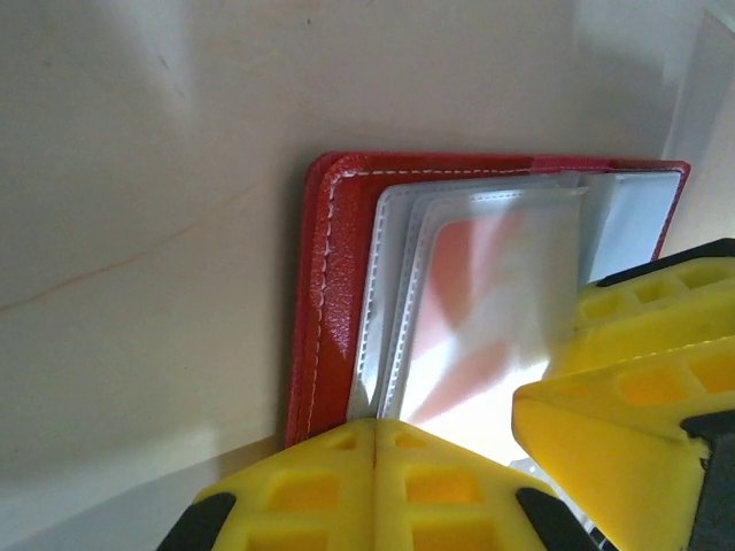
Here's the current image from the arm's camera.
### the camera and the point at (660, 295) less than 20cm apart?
yep

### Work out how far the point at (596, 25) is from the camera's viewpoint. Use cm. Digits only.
10.5

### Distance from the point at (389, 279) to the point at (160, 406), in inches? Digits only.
1.6

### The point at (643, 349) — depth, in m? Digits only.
0.108

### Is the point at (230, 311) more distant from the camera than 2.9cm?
yep

